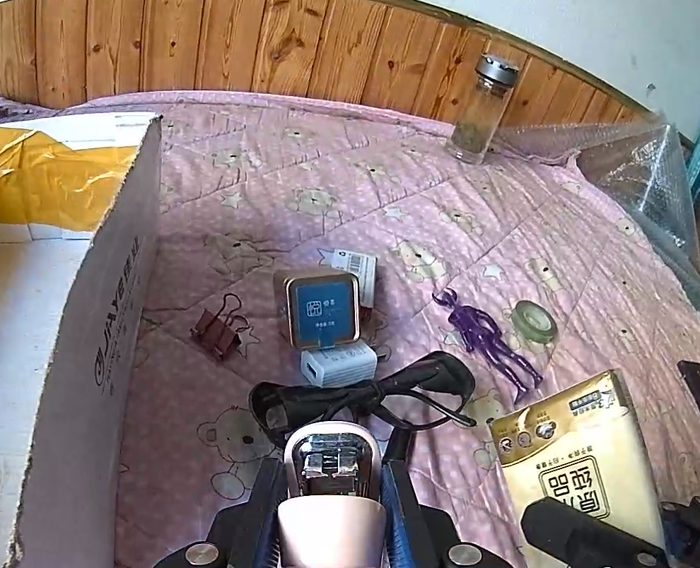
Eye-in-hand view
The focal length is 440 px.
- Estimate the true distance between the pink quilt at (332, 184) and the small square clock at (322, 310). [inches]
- Approx. 10.4 inches.
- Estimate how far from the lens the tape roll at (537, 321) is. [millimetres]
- Approx. 404 millimetres.
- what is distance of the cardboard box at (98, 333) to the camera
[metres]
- Approx. 0.174 metres.
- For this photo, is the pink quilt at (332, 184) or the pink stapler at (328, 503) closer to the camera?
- The pink stapler.
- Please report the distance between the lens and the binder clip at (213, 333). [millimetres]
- Approx. 289 millimetres.
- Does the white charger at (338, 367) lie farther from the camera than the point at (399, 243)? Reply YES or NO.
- NO.
